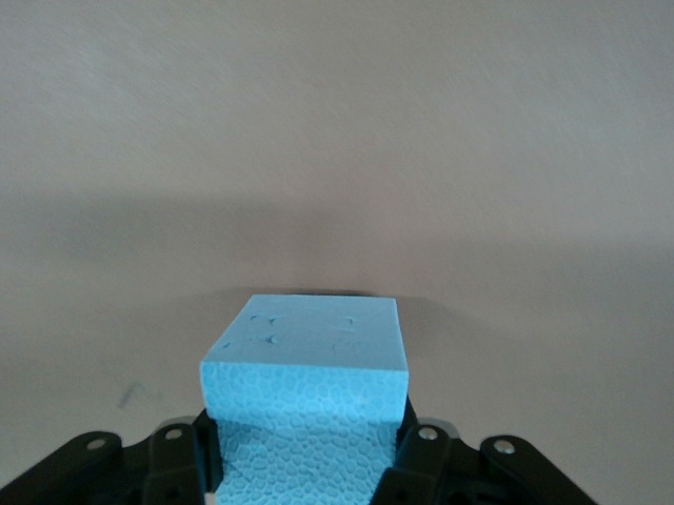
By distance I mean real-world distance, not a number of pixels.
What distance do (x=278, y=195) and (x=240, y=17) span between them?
0.07 metres

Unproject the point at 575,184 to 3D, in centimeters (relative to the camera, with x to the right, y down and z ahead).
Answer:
(10.0, -3.1, 17.3)

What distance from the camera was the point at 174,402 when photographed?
210mm

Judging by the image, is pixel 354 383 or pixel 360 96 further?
pixel 360 96

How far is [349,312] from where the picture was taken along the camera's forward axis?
0.517 feet

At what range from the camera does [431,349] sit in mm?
194

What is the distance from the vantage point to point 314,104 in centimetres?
17.3

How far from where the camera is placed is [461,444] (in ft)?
0.39

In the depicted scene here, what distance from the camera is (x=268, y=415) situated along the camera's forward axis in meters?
0.12

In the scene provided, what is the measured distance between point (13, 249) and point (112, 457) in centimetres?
14.8

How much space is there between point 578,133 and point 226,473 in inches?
7.31

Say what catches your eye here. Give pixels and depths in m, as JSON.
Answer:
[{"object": "light blue cube", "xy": [305, 371], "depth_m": 0.119}]

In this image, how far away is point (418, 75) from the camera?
0.550ft

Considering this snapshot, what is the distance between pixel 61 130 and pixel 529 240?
21.5cm

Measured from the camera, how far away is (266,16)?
0.17 meters

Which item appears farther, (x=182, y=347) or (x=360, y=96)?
(x=182, y=347)

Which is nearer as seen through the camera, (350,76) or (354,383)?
(354,383)

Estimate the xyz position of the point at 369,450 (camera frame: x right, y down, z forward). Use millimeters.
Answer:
(9, 60, 125)
